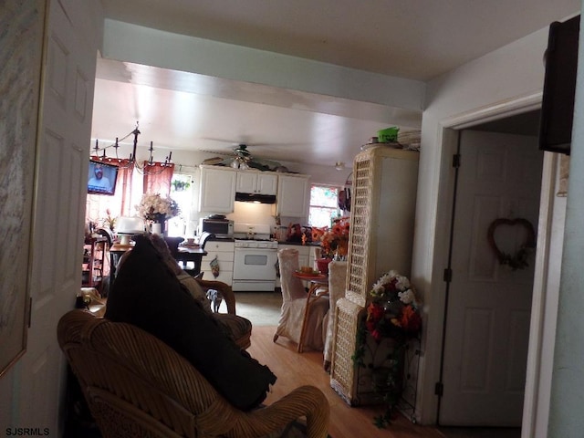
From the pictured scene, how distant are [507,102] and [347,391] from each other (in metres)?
2.19

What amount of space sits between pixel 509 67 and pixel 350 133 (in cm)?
270

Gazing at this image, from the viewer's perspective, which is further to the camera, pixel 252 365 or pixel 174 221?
pixel 174 221

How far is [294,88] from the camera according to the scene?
98.7 inches

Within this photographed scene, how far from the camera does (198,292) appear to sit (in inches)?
69.8

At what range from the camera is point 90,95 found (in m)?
1.87

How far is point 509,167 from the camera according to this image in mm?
2684

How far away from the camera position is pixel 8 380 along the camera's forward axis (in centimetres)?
109

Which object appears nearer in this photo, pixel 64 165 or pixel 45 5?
pixel 45 5

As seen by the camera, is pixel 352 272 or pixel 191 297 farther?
pixel 352 272

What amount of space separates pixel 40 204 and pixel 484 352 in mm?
2741

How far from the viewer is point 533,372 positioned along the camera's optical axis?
73.2 inches

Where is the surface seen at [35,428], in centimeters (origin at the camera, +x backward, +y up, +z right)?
(-135, -73, -89)

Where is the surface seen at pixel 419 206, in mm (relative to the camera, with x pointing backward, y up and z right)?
(-2773, 88, 912)

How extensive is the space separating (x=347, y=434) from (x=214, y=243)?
4.35 m

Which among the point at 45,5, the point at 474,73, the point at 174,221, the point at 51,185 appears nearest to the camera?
the point at 45,5

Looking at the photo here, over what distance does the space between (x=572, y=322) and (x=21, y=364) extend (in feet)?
4.59

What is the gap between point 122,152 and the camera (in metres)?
6.46

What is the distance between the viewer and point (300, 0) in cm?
184

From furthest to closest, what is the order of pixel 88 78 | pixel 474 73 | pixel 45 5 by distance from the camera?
pixel 474 73 > pixel 88 78 > pixel 45 5

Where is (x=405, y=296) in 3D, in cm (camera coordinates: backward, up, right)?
(-254, -51, 74)

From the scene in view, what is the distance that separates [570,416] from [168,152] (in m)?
6.74

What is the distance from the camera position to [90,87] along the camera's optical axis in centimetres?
187
